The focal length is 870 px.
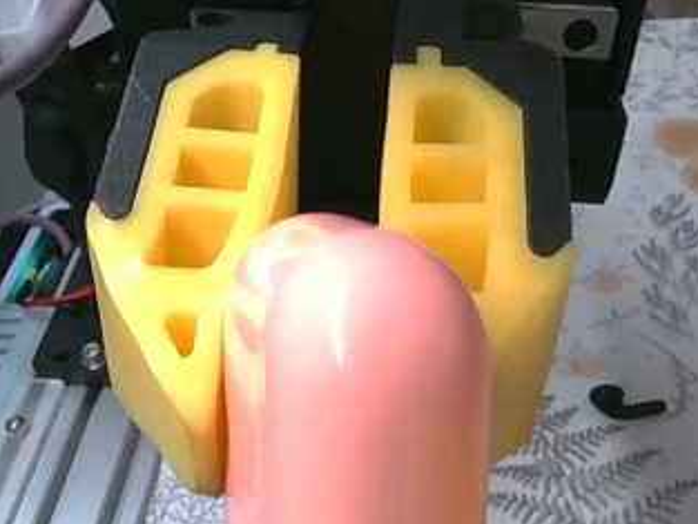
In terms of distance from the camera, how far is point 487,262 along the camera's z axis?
0.12 meters

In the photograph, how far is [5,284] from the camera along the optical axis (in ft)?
1.65

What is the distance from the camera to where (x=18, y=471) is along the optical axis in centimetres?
40.3

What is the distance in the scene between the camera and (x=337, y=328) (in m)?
0.07

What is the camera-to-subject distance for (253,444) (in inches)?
3.46

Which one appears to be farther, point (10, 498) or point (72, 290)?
point (72, 290)

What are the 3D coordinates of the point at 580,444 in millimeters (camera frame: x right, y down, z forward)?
(101, 80, 388)

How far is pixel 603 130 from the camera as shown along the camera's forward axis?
0.17m

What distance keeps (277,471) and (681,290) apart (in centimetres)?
41.1

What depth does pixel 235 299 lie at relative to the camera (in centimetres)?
9.5

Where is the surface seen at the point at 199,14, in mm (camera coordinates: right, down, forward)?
(-26, -44, 151)

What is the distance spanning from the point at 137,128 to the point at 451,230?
0.156 feet

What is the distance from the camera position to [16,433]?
0.42 metres

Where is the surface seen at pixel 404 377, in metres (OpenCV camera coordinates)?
(0.005, 0.010, 0.073)

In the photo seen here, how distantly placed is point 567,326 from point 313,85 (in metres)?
0.31

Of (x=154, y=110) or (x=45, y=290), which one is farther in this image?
(x=45, y=290)

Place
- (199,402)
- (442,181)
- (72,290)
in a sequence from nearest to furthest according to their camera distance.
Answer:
(199,402) → (442,181) → (72,290)

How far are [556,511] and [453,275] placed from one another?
1.023 feet

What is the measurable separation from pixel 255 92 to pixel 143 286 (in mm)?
37

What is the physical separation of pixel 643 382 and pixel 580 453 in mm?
51

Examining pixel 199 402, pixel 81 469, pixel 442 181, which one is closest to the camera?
pixel 199 402

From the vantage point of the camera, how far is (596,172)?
0.571ft

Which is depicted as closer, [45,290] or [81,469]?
[81,469]
